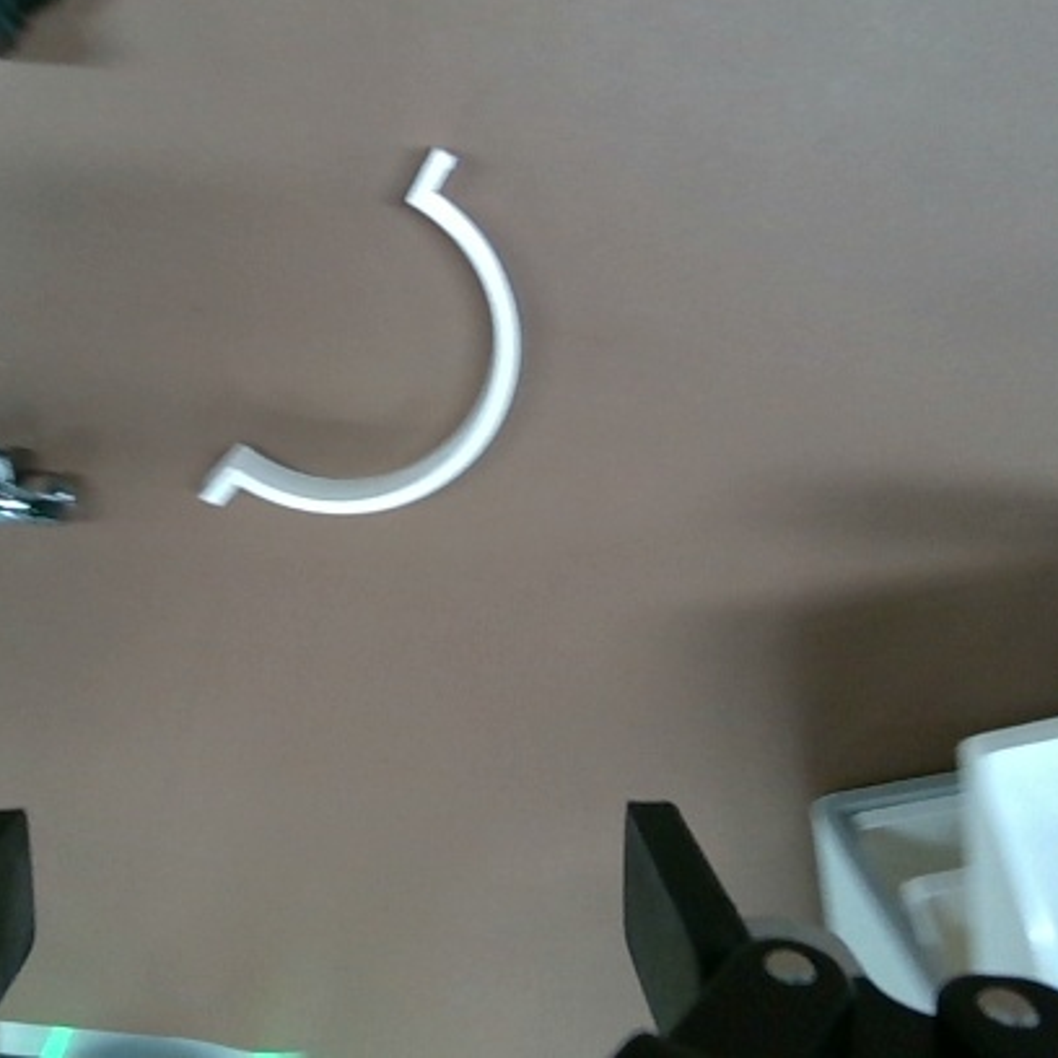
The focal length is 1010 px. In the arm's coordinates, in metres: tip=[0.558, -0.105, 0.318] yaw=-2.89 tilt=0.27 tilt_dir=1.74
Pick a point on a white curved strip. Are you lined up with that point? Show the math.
White curved strip: pixel (242, 473)
Where the gripper would land: (389, 331)
Offset right in the picture ≈ -0.071 m
Offset up in the picture ≈ -0.065 m
Picture right, in the arm's axes = (cos(yaw), sin(yaw)) = (cos(-2.89), sin(-2.89)) = (-0.969, -0.249)
Picture up, in the arm's axes = (-sin(yaw), cos(yaw)) = (0.249, -0.969)
Move = offset right * picture right + offset up * picture up = -0.071 * (-0.969, -0.249) + (-0.065) * (0.249, -0.969) = (0.053, 0.081) m
Goal = tip + move = (0.558, -0.105) + (0.053, 0.081) = (0.611, -0.024) m
Distance to move = sqrt(0.053^2 + 0.081^2) = 0.097 m
Lined up (within 0.02 m)? 0.097 >= 0.02, so no
